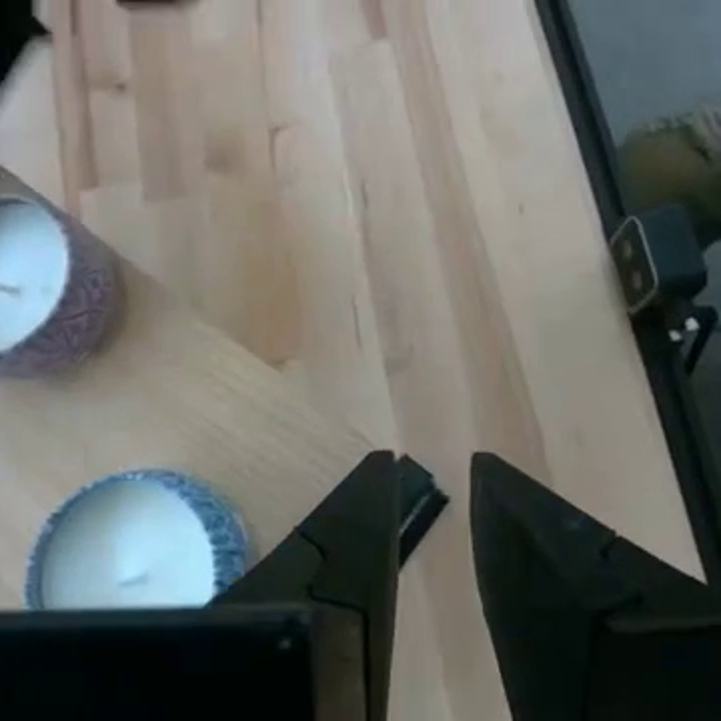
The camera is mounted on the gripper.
The distance separating the black frame rail at <669, 383> from the fingertips is 28.0 cm.
The gripper-frame vertical offset from the gripper line to the blue candle tin at <131, 551> comes out to 5.5 cm down.
The gripper's remaining advance to be level with the blue candle tin at <131, 551> is 5.6 cm.
